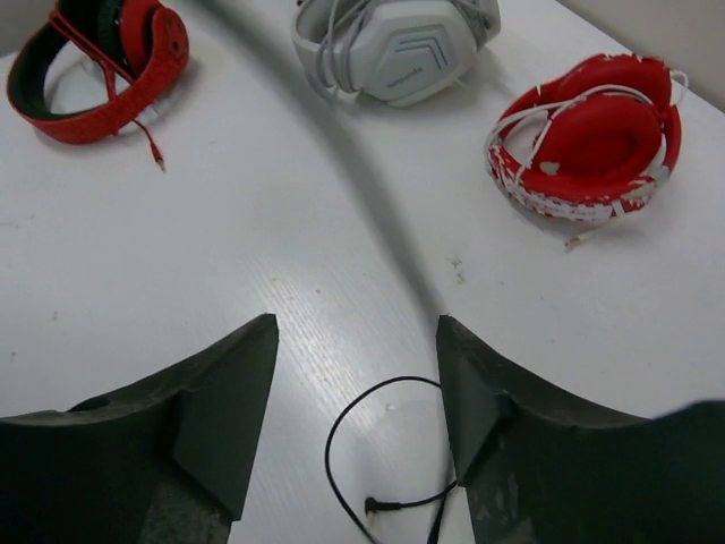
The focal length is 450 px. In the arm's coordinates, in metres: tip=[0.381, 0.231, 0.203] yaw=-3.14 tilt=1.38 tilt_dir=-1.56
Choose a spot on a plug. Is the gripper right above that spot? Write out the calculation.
Plug: at (376, 506)
Spot straight below the gripper: (378, 426)
Offset right in the picture ~ -0.001 m
Offset up in the picture ~ -0.050 m
Picture right, in the arm's axes = (cos(yaw), sin(yaw)) = (cos(-3.14), sin(-3.14)) = (-1.000, -0.002)
Picture up, in the arm's axes = (-sin(yaw), cos(yaw)) = (0.002, -1.000)
Move = offset right * picture right + offset up * picture up = -0.001 * (-1.000, -0.002) + (-0.050) * (0.002, -1.000) = (0.001, 0.050) m
Target = tip + move = (0.381, 0.231) + (0.001, 0.050) = (0.382, 0.281) m
Length of the move = sqrt(0.001**2 + 0.050**2) = 0.050 m
Lined up (within 0.02 m)? 0.050 >= 0.02, so no
